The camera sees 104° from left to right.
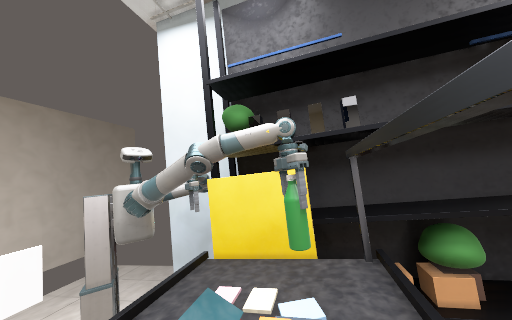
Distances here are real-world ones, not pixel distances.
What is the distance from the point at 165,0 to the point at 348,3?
1.731 meters

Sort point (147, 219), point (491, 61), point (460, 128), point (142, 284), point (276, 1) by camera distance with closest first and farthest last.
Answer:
1. point (491, 61)
2. point (147, 219)
3. point (460, 128)
4. point (276, 1)
5. point (142, 284)

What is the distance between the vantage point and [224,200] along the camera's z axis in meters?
1.212

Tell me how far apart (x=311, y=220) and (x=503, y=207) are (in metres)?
0.909

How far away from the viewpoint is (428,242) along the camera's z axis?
113.7 centimetres

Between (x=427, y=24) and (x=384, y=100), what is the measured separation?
0.482 meters

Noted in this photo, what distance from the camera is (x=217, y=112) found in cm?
197.8

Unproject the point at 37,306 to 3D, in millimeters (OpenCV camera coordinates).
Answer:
(-2893, 1940, 2655)

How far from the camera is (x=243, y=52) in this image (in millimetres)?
1784

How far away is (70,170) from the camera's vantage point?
15.230ft

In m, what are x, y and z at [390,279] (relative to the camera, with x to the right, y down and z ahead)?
(0.528, 0.469, 0.787)

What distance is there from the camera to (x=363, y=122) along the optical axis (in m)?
1.480

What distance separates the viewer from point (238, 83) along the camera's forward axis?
4.783ft

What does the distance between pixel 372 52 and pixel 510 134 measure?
99.5 centimetres

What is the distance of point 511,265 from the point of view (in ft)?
3.964

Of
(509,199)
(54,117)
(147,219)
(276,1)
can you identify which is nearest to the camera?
(147,219)

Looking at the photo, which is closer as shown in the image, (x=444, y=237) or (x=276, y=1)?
(x=444, y=237)

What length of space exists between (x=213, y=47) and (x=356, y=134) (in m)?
1.648

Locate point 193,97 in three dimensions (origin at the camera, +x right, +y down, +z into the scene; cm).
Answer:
(-64.4, -64.4, 206.6)

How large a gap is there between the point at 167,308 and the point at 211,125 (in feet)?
3.377

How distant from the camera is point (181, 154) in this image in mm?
2065

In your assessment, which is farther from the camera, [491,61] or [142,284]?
[142,284]

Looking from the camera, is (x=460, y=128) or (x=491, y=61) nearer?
(x=491, y=61)
